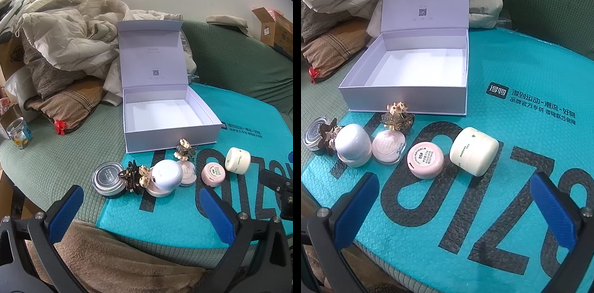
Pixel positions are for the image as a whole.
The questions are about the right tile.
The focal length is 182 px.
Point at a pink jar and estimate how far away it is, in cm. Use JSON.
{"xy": [426, 159], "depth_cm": 22.8}
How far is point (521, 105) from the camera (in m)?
0.311
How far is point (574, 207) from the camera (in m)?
0.065
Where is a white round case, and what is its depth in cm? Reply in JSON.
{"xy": [352, 142], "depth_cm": 20.1}
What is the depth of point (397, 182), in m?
0.227
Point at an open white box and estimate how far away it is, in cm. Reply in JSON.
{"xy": [409, 90], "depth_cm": 26.1}
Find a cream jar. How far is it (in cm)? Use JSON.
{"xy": [473, 150], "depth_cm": 20.4}
